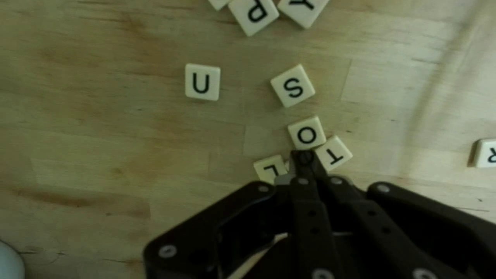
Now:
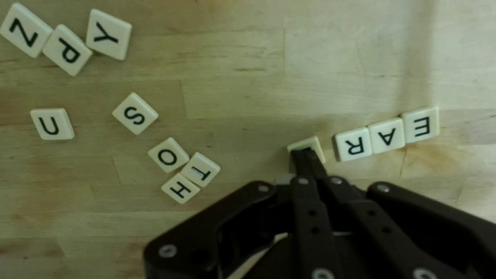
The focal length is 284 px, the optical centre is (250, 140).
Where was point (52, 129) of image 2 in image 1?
[202, 87]
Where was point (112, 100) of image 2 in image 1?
[272, 68]
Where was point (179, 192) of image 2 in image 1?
hidden
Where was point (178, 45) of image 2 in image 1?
[366, 24]
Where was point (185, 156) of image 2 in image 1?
[323, 137]
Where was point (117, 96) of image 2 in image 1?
[279, 65]
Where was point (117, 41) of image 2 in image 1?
[312, 8]
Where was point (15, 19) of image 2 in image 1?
out of view
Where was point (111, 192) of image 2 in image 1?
[228, 162]
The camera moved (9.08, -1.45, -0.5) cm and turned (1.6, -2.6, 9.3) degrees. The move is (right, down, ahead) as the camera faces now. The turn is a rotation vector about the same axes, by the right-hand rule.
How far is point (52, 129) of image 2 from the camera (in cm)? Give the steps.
In image 1: (202, 87)
Lens distortion: small
Without the rotation = (202, 87) rotated by (-1.6, 2.6, -9.3) degrees = (208, 103)
Parallax in x = 208 - 52 = 156 px
Pixels from centre = 208 - 250 = -42 px
Depth = (focal length * move right - pixels from centre * move ahead) / parallax = (284 * 9.08 - (-42) * (-0.5)) / 156 = (2578.72 - 21) / 156 = 2557.72 / 156 = 16.4 cm
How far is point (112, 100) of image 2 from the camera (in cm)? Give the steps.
In image 1: (272, 68)
Lens distortion: small
Without the rotation = (272, 68) rotated by (-1.6, 2.6, -9.3) degrees = (273, 72)
Parallax in x = 273 - 112 = 161 px
Pixels from centre = 273 - 250 = 23 px
Depth = (focal length * move right - pixels from centre * move ahead) / parallax = (284 * 9.08 - 23 * (-0.5)) / 161 = (2578.72 - (-11.5)) / 161 = 2590.22 / 161 = 16.1 cm
